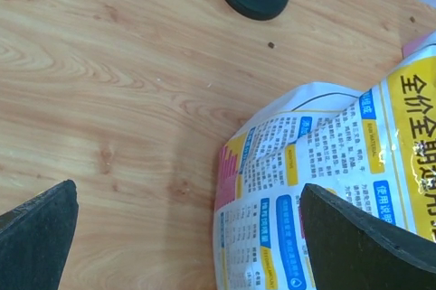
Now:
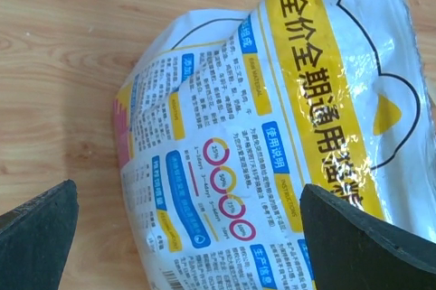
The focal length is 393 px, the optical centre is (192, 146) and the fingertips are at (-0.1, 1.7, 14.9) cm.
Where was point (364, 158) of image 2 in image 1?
out of view
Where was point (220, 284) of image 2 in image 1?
out of view
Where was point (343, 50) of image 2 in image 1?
out of view
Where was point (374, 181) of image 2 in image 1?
out of view
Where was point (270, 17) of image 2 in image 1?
[390, 92]
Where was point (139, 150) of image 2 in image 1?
[248, 191]
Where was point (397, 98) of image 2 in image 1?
out of view
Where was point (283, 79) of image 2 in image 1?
[398, 145]
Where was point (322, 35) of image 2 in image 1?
out of view
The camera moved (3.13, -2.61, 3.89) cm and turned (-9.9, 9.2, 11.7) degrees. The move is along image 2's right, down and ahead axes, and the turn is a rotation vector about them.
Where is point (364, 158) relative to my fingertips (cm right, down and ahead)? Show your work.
Same point in image 1: out of view, so can't triangulate
Depth by eye ≈ 19.2 cm
Right of the camera = (x - centre x) × depth / focal length = (364 - 192) × 19.2 / 393 = 8.4 cm
Down from the camera = (y - centre y) × depth / focal length = (158 - 146) × 19.2 / 393 = 0.6 cm
From the fingertips = (right, down, depth) - fingertips = (8.4, 0.6, 19.2) - (-0.1, 1.7, 14.9) = (8.5, -1.1, 4.3) cm
Would the fingertips close on that exact spot? no
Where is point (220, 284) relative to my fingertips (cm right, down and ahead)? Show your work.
Same point in image 1: out of view, so can't triangulate
Depth by eye ≈ 24.0 cm
Right of the camera = (x - centre x) × depth / focal length = (220 - 192) × 24.0 / 393 = 1.7 cm
Down from the camera = (y - centre y) × depth / focal length = (284 - 146) × 24.0 / 393 = 8.4 cm
From the fingertips = (right, down, depth) - fingertips = (1.7, 8.4, 24.0) - (-0.1, 1.7, 14.9) = (1.8, 6.7, 9.1) cm
Would the fingertips close on that exact spot? no
